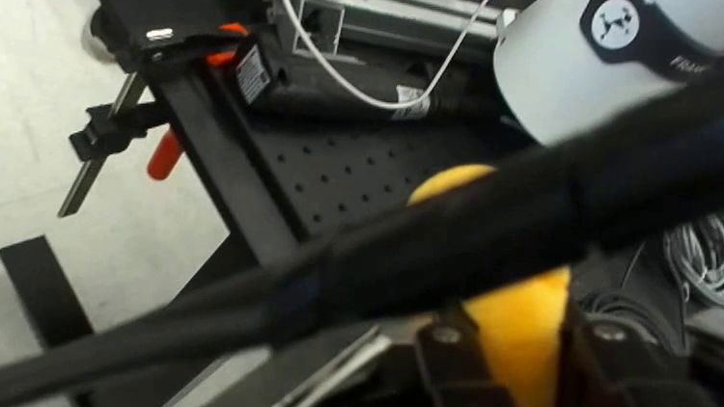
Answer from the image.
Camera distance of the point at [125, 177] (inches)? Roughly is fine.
Around 53 in
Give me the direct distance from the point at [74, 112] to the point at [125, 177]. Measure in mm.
Around 156 mm
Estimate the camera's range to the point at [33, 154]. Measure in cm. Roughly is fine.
Around 126 cm
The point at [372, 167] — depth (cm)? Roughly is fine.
Around 55 cm
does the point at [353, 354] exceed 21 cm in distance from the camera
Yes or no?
No
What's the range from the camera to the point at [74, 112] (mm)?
Around 1346 mm
